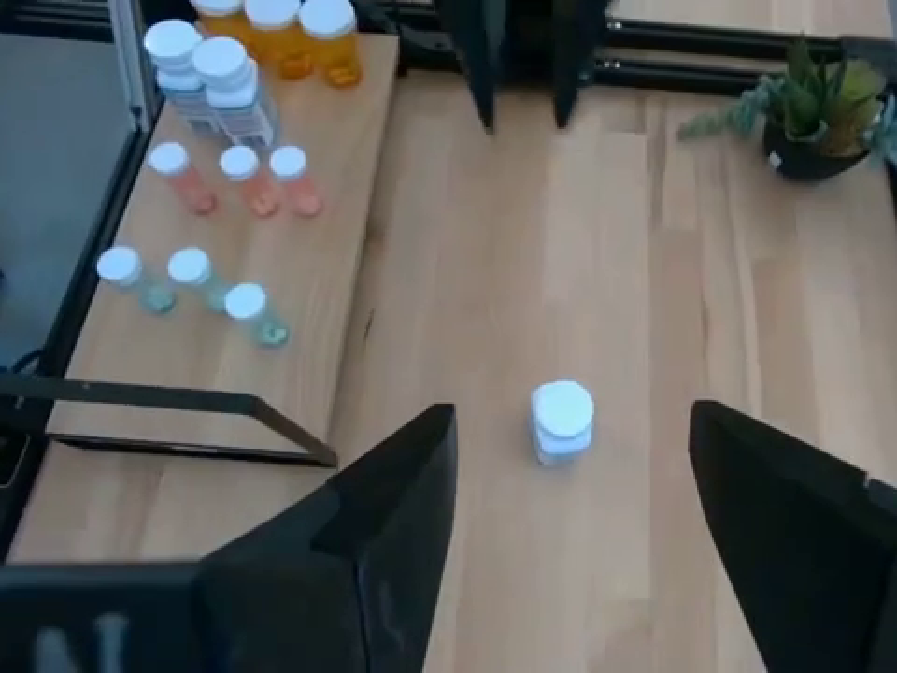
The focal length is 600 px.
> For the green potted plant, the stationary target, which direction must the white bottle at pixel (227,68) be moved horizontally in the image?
right
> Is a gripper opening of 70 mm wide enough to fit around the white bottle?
yes
